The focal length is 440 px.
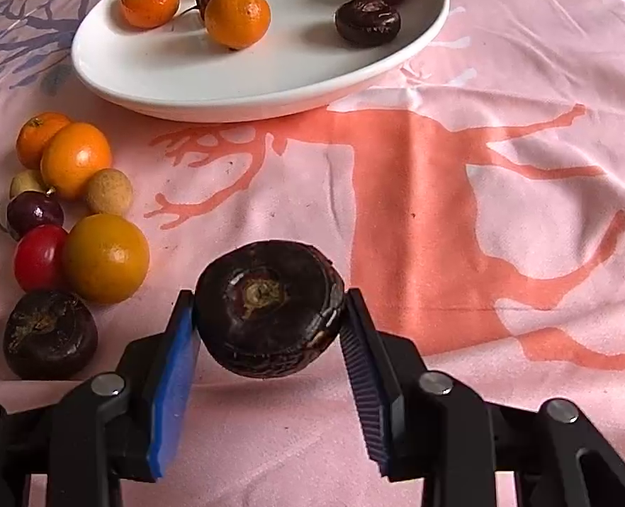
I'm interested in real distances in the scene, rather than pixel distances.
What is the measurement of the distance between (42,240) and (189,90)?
0.409 feet

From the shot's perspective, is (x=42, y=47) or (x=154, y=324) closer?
(x=154, y=324)

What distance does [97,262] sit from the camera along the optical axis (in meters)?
0.151

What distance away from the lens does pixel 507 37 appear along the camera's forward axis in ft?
0.804

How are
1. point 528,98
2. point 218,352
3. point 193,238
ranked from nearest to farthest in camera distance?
point 218,352
point 193,238
point 528,98

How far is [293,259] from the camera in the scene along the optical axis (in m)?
0.115

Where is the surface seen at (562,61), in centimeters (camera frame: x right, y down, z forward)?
(16.5, -11.5, 22.7)

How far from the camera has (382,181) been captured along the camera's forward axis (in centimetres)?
19.3

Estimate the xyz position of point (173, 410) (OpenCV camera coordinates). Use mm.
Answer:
(-27, 32, 80)

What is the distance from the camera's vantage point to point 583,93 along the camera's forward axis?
0.692ft

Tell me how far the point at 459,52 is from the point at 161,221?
20.2 centimetres

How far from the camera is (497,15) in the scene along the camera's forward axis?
26.4cm

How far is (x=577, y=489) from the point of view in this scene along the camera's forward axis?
5.3cm

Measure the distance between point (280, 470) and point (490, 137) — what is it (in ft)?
0.574

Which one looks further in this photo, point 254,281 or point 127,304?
point 127,304

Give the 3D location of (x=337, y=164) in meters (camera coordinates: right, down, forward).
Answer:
(0.012, -0.041, 0.201)

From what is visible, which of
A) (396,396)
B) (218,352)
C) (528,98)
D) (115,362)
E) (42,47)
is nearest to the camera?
(396,396)

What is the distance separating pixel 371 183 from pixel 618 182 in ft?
0.415

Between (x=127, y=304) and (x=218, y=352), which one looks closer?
(x=218, y=352)

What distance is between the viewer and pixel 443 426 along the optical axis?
0.070m

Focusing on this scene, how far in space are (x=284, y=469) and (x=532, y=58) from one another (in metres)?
0.262

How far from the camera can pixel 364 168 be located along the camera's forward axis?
0.650ft

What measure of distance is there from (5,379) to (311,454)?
130mm
